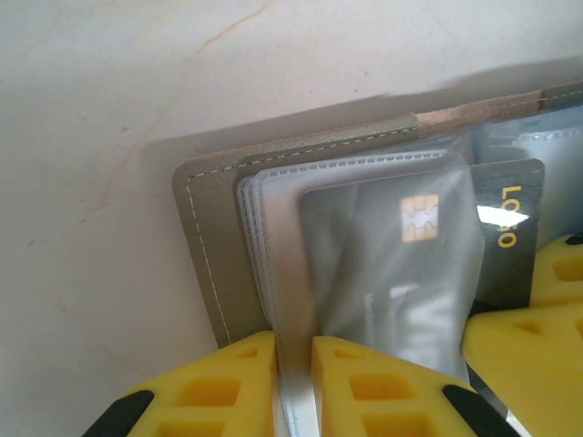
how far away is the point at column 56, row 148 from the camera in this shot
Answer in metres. around 0.073 m
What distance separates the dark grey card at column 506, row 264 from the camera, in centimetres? around 9.0 cm
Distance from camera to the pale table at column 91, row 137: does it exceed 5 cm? yes
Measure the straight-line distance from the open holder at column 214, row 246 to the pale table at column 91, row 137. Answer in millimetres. around 34 mm
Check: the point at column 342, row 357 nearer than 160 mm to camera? yes
